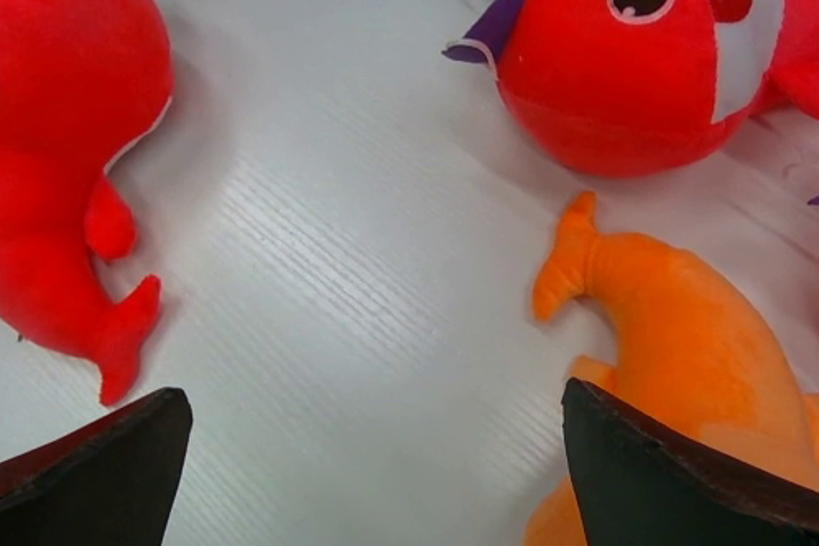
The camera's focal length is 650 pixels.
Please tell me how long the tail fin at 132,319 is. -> 66 mm.
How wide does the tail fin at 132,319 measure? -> 19 mm.
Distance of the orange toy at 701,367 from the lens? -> 244 mm.
